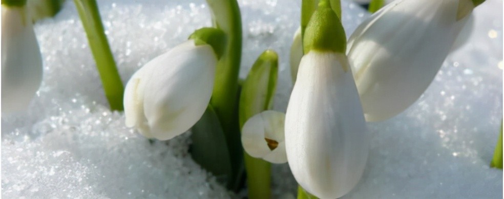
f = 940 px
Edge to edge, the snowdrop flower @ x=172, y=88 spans 0.013 meters.
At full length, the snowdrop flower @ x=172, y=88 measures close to 0.022 meters.
